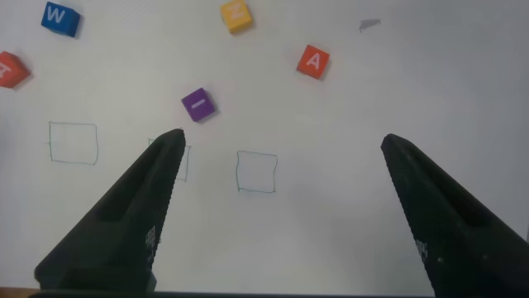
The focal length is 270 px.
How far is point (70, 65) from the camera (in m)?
0.33
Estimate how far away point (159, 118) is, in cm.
33.1
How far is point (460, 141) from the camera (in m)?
0.34
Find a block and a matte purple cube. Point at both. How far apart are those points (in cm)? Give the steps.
Block: pixel (61, 17), depth ≈ 30.9 cm
Matte purple cube: pixel (197, 103), depth ≈ 31.6 cm
Difference in the image plane ≈ 18.5 cm
Depth difference = 31.6 - 30.9 = 0.7 cm
Straight-line distance = sqrt(difference in the image plane^2 + depth difference^2) = sqrt(18.5^2 + 0.7^2) = 18.5 cm
